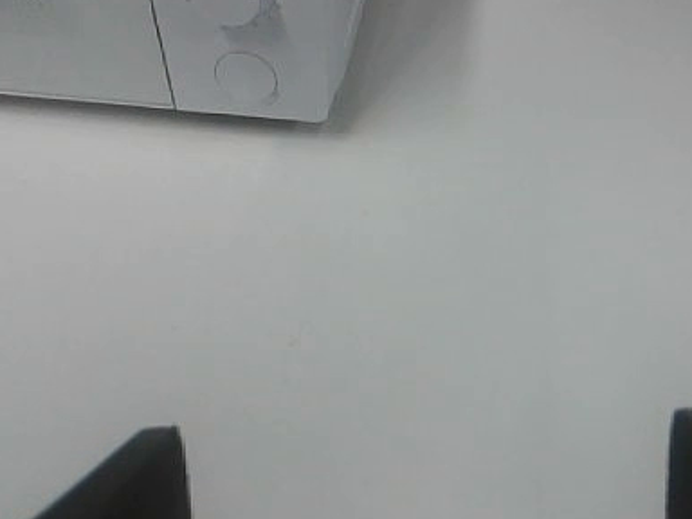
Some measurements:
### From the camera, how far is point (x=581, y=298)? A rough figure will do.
Approx. 46 centimetres.

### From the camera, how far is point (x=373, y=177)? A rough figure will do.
Approx. 53 centimetres.

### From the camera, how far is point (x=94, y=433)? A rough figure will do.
Approx. 42 centimetres.

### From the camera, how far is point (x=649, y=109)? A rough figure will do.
Approx. 56 centimetres.

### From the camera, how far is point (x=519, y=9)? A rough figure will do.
Approx. 64 centimetres.

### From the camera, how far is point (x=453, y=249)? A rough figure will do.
Approx. 49 centimetres.

